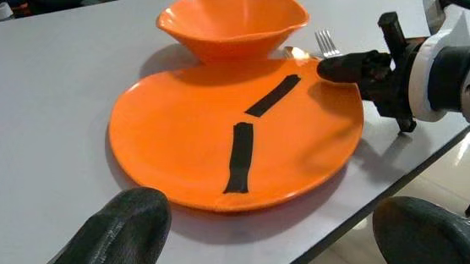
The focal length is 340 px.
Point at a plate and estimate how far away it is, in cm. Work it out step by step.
Pixel: (231, 134)
Opposite edges: (110, 145), (362, 128)
Size in pixels = sqrt((362 - 110)^2 + (145 - 128)^2) = 253 px
Actual size: about 21.5 cm
Depth = focal length * actual size / size in pixels = 340 * 21.5 / 253 = 28.9 cm
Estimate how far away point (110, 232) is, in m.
0.070
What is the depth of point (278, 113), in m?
0.332
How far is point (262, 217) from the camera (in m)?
0.243
